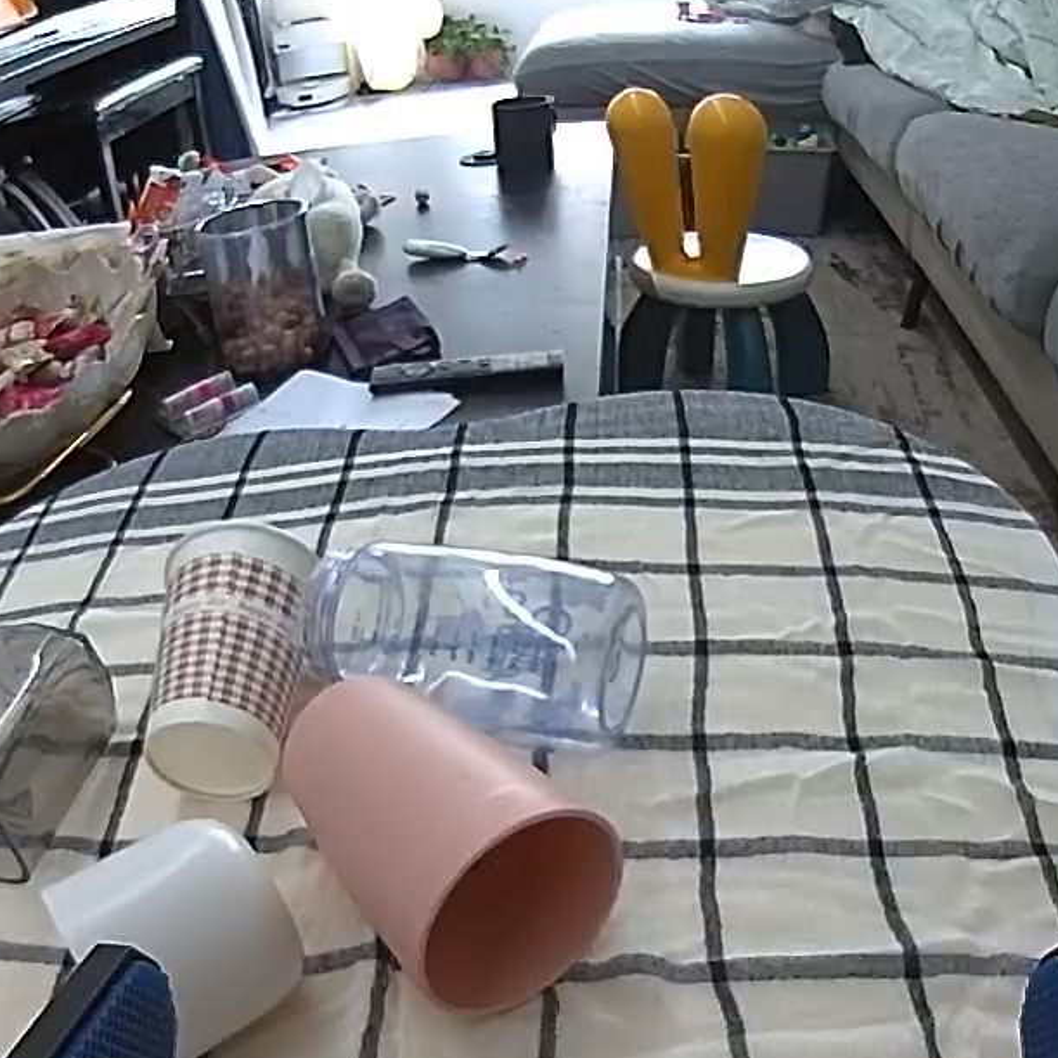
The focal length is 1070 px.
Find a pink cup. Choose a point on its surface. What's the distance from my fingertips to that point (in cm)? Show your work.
Where the fingertips would meet: at (606, 949), depth ≈ 12.9 cm
Pink cup: at (461, 858), depth ≈ 27.9 cm
Ahead = object depth − fingertip depth = 27.9 − 12.9 = 15.0 cm
Right of the fingertips ≈ -3.7 cm
Down from the fingertips ≈ 1.7 cm
Straight-line distance = √(ahead² + right² + down²) = √(15.0² + (-3.7)² + 1.7²) = 15.5 cm
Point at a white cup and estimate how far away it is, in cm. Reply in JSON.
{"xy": [182, 897], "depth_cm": 28.6}
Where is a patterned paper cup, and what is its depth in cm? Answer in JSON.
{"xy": [231, 624], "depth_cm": 38.4}
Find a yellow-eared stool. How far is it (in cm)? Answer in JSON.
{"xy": [702, 279], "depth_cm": 138.9}
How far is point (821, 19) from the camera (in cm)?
214.4
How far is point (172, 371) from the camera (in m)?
0.902
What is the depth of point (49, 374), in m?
0.722
